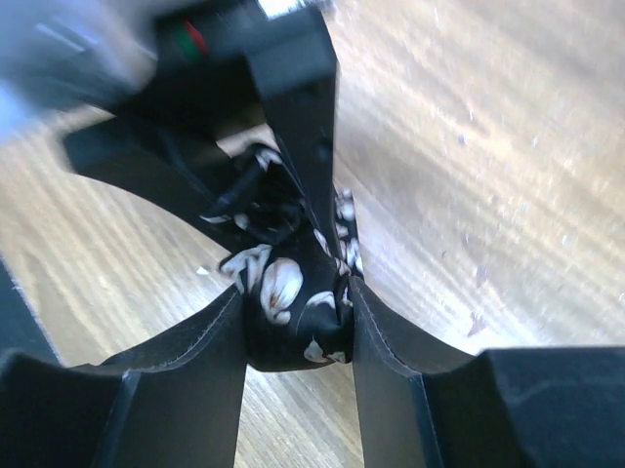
depth to the point at 265,281 = 0.13 m
distance camera to the coil seen at 289,288 = 0.13 m
distance the point at 270,366 to the point at 271,82 = 0.09 m
Euclidean the point at 75,320–the coil seen at 289,288 = 0.21 m
3D distance between the point at 51,19 and the point at 295,157 = 0.09 m
